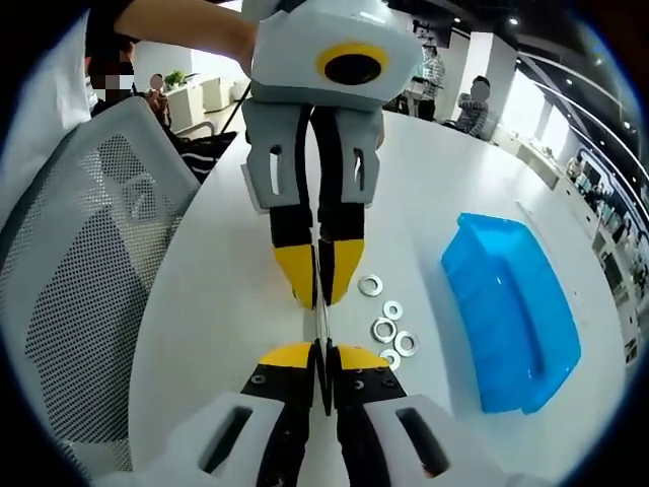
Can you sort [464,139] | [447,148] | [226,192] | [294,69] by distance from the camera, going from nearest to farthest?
[294,69] < [226,192] < [447,148] < [464,139]

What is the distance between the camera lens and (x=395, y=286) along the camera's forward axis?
0.539ft

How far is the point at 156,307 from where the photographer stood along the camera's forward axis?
12.7cm

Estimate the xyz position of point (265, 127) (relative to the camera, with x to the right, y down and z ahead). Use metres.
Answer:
(-0.032, -0.063, 0.096)

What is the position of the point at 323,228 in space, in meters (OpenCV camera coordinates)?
(-0.001, -0.012, 0.131)

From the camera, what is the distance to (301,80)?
71mm

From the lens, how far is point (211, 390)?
3.90 inches

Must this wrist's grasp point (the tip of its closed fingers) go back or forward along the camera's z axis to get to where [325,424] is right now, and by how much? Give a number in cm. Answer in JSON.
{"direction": "back", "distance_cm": 3.0}

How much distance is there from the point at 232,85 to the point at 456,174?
460.6 cm

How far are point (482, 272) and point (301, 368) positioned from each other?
13.9 centimetres

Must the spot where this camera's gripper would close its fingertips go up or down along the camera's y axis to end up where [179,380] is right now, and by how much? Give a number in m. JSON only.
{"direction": "down", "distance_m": 0.026}

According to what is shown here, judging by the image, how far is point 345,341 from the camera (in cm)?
13.2

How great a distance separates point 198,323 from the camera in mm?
127

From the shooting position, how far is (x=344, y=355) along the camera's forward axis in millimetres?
97

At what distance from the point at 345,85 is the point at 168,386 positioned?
0.202 meters

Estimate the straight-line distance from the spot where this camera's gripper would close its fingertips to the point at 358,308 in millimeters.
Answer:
36

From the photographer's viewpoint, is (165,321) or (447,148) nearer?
(165,321)

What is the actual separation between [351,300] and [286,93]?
138 mm

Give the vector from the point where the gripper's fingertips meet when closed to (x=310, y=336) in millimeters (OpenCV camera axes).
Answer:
(-14, -4, 8)

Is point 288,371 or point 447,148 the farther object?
point 447,148

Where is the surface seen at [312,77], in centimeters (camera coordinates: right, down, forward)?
(-0.5, -7.2, 6.9)

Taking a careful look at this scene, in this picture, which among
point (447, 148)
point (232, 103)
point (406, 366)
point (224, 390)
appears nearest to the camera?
point (224, 390)

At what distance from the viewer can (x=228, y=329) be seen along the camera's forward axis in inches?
5.07

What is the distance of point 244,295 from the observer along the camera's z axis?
14.7 cm

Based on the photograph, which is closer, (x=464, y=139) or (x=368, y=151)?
(x=368, y=151)

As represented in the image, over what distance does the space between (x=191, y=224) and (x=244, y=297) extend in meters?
0.107

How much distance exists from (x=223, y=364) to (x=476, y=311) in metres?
0.185
